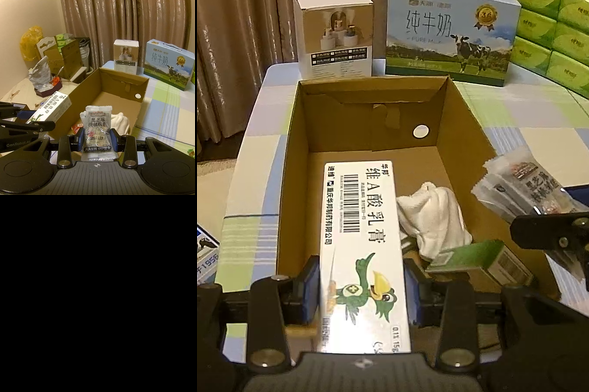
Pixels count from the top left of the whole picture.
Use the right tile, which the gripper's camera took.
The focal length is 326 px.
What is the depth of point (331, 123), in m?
0.47
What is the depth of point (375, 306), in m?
0.13
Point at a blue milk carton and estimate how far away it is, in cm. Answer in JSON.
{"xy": [451, 31], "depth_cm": 59.8}
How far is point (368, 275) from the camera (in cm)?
13.9
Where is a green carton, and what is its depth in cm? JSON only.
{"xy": [477, 262], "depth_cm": 24.1}
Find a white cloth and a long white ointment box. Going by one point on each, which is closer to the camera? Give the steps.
White cloth: at (433, 214), depth ≈ 34.6 cm
Long white ointment box: at (362, 231), depth ≈ 15.4 cm
Depths: 15.4 < 34.6
Closer: long white ointment box
